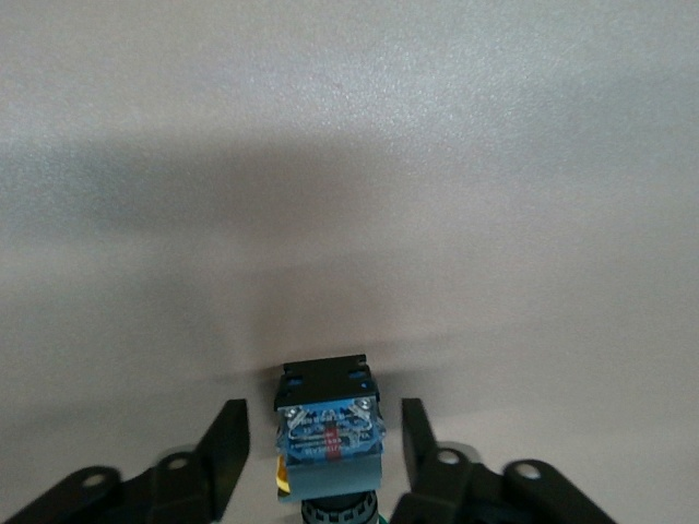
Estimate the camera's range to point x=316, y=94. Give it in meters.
I'd estimate 0.129 meters.
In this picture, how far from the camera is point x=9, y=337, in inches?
Approximately 5.8 inches.
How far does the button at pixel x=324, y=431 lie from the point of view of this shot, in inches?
The button at pixel x=324, y=431 sits about 5.2 inches away.
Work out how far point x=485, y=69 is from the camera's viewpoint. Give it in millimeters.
Approximately 130 millimeters.
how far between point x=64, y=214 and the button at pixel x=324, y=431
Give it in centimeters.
Best guess: 10.9 centimeters.
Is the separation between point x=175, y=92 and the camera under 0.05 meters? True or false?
false
